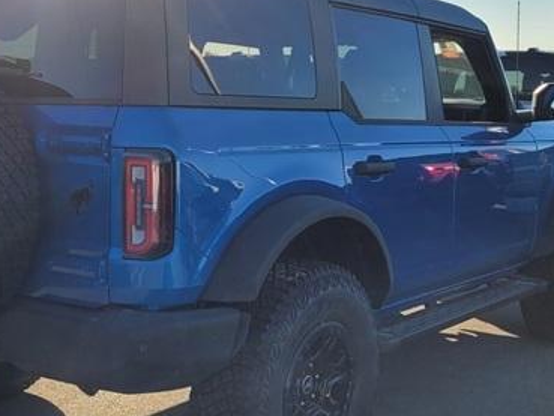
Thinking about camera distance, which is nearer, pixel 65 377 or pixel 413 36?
pixel 65 377

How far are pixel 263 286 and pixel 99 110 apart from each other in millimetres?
871

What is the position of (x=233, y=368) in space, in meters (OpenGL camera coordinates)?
(-0.15, -0.56, -2.84)

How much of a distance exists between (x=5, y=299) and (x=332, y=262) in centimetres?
140

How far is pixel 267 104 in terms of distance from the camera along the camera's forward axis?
10.0 feet

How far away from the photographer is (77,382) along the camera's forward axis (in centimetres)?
256

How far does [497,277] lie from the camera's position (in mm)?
4914

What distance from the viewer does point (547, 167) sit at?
5.10 m

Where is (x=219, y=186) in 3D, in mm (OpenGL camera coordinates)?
(-189, 69, -2704)

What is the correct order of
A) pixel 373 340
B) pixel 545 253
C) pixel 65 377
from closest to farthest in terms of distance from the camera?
pixel 65 377 < pixel 373 340 < pixel 545 253

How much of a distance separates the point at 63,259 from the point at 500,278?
10.3ft

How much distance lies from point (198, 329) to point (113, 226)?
430 millimetres

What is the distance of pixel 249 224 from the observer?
2.84m

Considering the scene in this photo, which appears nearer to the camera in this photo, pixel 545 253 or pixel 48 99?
pixel 48 99

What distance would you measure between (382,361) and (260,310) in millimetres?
2260

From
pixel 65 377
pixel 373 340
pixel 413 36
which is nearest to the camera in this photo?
pixel 65 377

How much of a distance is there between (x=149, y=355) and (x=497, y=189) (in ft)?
8.63

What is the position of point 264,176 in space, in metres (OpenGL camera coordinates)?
(-0.04, 0.11, -2.90)

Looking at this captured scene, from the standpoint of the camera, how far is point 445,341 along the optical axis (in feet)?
18.2

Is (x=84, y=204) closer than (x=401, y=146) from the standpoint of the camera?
Yes

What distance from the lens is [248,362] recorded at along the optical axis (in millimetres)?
2847

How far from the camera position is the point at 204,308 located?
2.69 m

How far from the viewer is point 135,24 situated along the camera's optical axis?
267 cm
